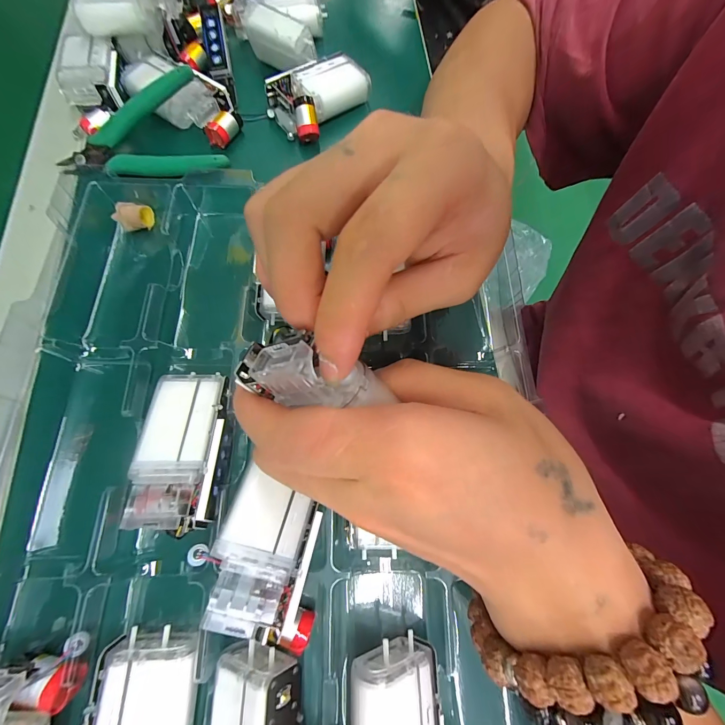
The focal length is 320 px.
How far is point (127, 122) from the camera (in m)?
0.227
